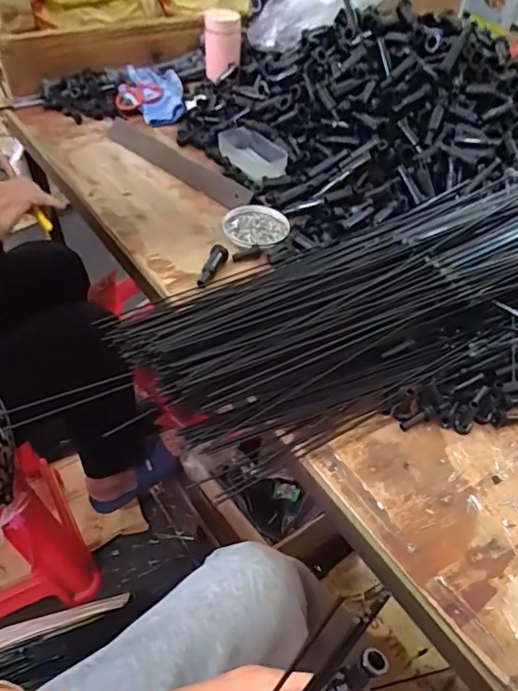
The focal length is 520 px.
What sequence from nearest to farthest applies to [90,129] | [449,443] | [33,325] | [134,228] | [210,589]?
1. [210,589]
2. [449,443]
3. [134,228]
4. [33,325]
5. [90,129]

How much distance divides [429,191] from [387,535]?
531 millimetres

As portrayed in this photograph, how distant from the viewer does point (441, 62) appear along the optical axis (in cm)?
85.7

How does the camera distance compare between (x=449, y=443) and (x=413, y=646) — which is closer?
(x=449, y=443)

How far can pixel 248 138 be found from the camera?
903 mm

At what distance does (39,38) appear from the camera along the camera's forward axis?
103.8 cm

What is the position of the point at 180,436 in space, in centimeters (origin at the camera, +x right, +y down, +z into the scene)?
(-17.3, 21.1, 113.6)

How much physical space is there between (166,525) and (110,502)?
19.3 centimetres

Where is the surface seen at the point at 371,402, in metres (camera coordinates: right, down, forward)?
(0.118, 0.064, 0.537)

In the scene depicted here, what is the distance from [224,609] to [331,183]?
0.625 metres

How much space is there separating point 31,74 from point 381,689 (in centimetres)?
140.7

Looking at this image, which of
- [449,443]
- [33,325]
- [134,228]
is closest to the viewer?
[449,443]

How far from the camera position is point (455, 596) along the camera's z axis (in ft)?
1.299

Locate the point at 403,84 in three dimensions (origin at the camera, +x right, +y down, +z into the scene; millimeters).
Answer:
(218, -375, 868)

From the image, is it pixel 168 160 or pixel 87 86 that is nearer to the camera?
pixel 168 160

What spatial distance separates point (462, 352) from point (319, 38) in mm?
678

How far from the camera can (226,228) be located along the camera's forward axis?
0.771 metres

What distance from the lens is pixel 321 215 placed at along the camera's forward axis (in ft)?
2.558

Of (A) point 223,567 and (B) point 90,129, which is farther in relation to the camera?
(B) point 90,129

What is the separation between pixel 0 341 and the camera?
0.859 m

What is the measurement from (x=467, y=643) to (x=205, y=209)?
0.663 m

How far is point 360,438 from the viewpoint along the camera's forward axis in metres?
0.519

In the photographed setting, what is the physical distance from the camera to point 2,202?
707mm
